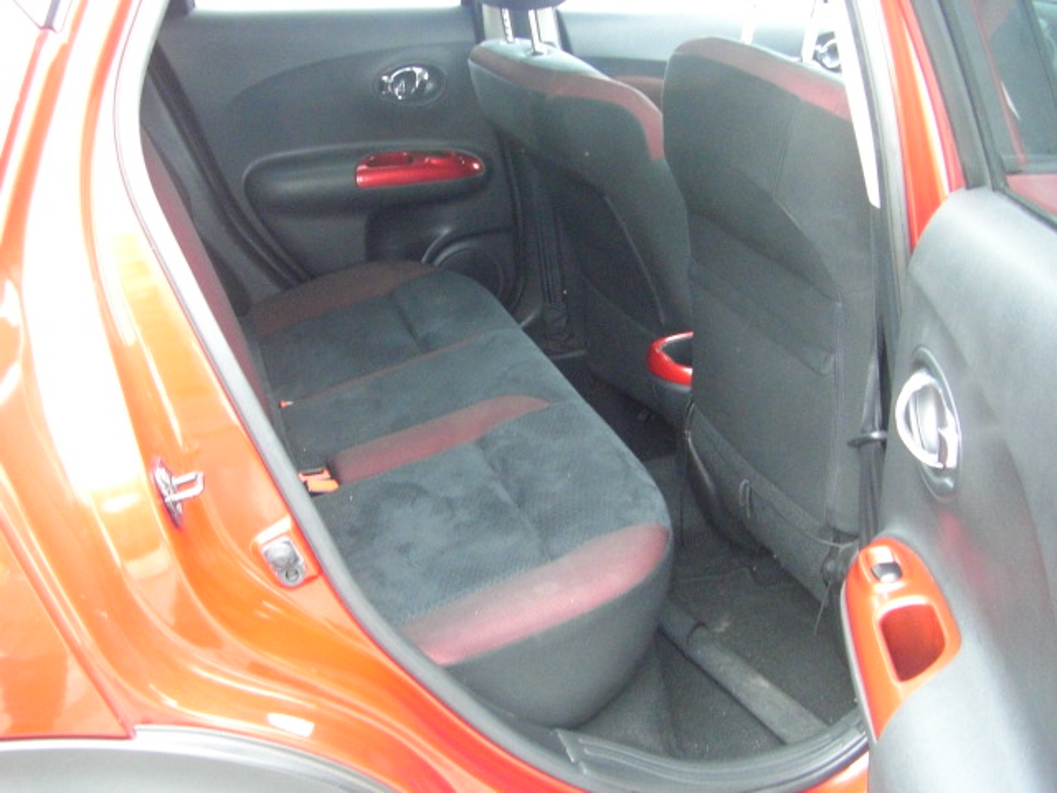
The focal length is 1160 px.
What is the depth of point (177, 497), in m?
0.97
